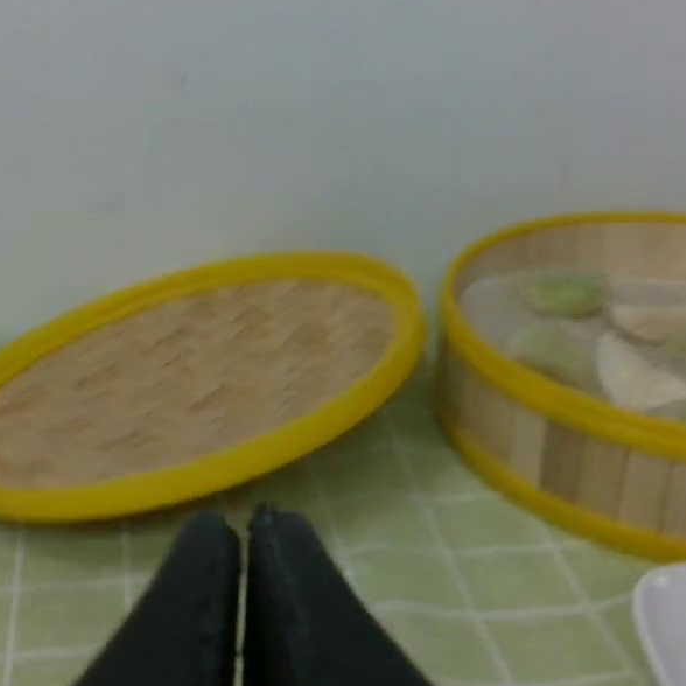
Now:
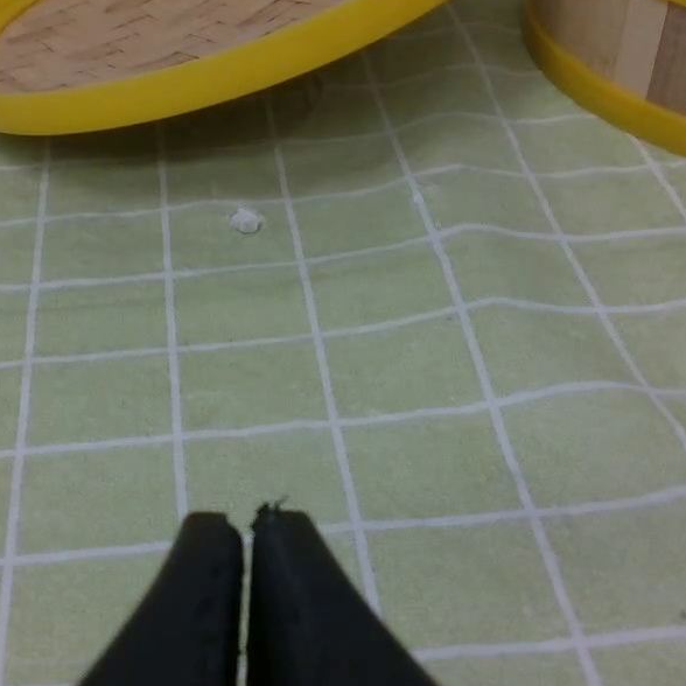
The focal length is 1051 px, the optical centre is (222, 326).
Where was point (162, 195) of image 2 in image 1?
[125, 565]
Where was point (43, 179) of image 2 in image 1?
[19, 548]
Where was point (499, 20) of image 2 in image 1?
[413, 401]
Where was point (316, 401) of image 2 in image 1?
out of view
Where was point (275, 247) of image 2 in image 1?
hidden
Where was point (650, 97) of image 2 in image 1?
[542, 485]
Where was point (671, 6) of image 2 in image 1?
[549, 420]
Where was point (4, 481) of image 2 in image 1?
out of view
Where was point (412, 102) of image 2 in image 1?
[343, 479]
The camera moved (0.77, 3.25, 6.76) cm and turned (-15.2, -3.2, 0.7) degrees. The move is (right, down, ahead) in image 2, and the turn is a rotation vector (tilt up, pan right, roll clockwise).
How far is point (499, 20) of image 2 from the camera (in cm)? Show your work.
Same point in image 1: (413, 401)
Lens distortion: small
With the camera's turn undone = (413, 401) rotated by (15.2, 3.2, -0.7) degrees = (478, 116)
Parallax in y = 116 − 20 = 96 px
Pixels from centre = 116 − 326 = -210 px
Depth = (focal length × move down − pixels from centre × move ahead) / parallax = (1051 × 3.25 − (-210) × 6.76) / 96 = (3415.75 − (-1419.6)) / 96 = 4835.35 / 96 = 50.4 cm
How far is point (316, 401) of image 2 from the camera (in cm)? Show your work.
Same point in image 1: out of view, so can't triangulate
Estimated depth ≈ 32.3 cm
